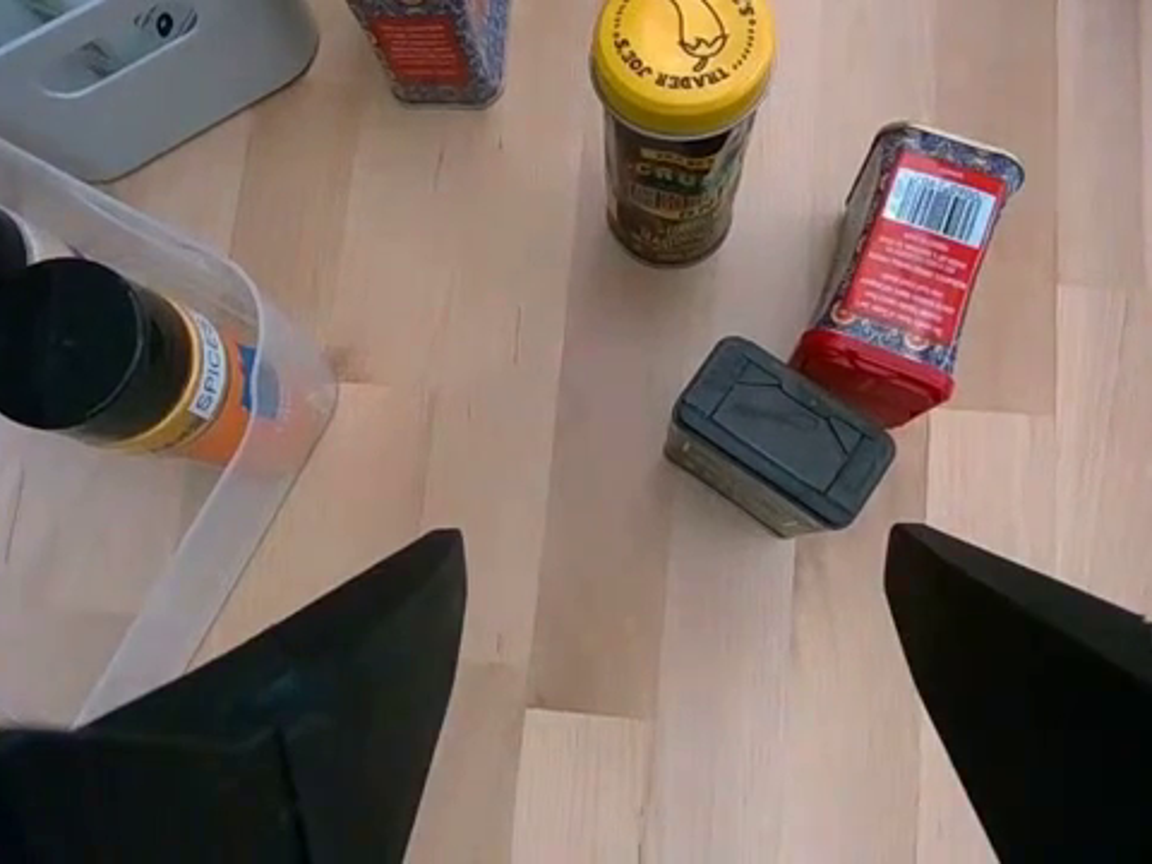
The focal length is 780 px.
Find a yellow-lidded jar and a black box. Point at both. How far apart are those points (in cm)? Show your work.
Yellow-lidded jar: at (680, 121), depth: about 20.6 cm
Black box: at (778, 438), depth: about 21.5 cm
Offset across the image: about 8.9 cm
Depth offset = 21.5 - 20.6 = 0.9 cm
Straight-line distance = sqrt(offset across the image^2 + depth offset^2) = sqrt(8.9^2 + 0.9^2) = 8.9 cm
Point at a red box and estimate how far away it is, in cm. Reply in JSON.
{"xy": [908, 265], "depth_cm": 23.4}
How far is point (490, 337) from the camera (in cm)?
30.8
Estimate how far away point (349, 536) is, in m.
0.30
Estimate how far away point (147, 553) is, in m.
0.30
